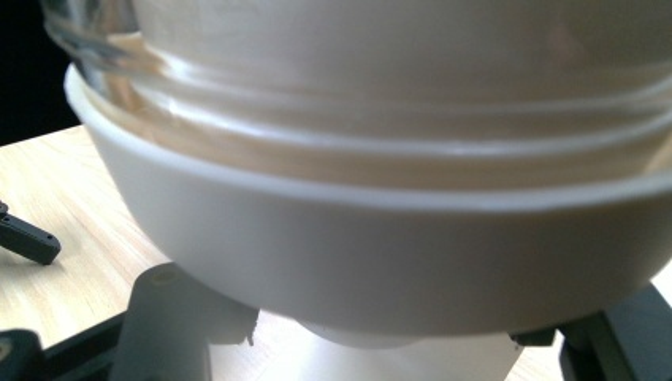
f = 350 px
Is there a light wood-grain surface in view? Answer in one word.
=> Yes
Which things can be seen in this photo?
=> There is a pale bowl-like vessel, a clear vessel above it, dark gripper parts, a black object at the left and a light wooden surface.
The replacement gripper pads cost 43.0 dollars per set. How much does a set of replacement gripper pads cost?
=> A set of replacement gripper pads costs 43.0 dollars.
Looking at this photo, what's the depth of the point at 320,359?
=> Around 0.193 metres.
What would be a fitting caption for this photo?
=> A close-up of a pale, rounded bowl-like vessel with a clear one above it, over a light wooden surface.
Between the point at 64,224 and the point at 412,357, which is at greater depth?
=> The point at 64,224.
